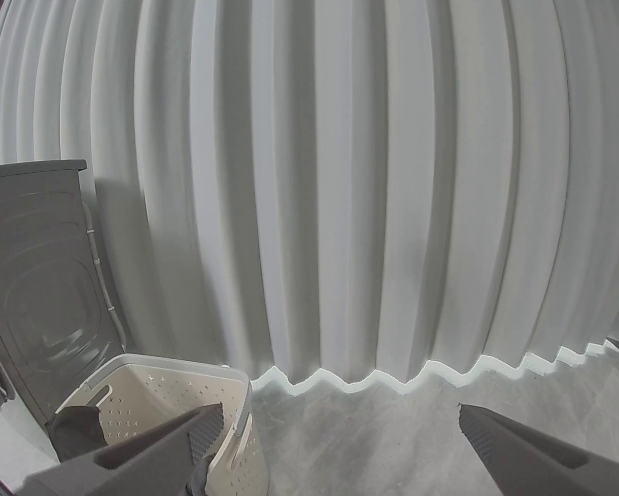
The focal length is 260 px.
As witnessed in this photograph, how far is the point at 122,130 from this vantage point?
0.75 meters

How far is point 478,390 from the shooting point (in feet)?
2.39

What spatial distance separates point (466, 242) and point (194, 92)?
0.97m

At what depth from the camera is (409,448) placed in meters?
0.56

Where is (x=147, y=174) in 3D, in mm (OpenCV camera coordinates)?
(-501, -234, 722)

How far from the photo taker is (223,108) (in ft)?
2.21

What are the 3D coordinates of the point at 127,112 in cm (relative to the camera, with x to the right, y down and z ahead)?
(-63.3, -48.0, 75.0)

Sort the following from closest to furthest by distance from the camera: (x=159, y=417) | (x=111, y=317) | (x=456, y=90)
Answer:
1. (x=159, y=417)
2. (x=456, y=90)
3. (x=111, y=317)

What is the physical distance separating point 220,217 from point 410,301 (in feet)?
2.05

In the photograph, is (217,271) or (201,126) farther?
(217,271)

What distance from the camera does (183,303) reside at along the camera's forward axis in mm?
844

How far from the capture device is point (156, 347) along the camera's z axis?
0.91 meters

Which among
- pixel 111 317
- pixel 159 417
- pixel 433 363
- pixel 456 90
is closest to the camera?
pixel 159 417

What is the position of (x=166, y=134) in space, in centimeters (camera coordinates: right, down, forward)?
(-44.8, -35.9, 73.2)

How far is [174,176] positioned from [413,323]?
2.925 ft

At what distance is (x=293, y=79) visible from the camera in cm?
64.6

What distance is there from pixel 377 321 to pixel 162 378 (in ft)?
2.17

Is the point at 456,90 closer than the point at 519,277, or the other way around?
the point at 456,90

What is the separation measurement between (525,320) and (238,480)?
1.01 m

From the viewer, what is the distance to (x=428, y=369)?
0.86 metres

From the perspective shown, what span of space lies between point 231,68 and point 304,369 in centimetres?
99.5

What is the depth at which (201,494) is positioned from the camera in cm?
22.6

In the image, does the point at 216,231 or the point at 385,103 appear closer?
the point at 385,103
